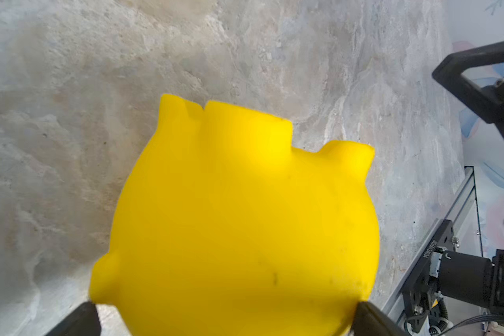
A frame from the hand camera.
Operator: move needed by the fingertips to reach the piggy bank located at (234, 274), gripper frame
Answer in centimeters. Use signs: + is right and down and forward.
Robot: 0.2, -3.1, -1.2
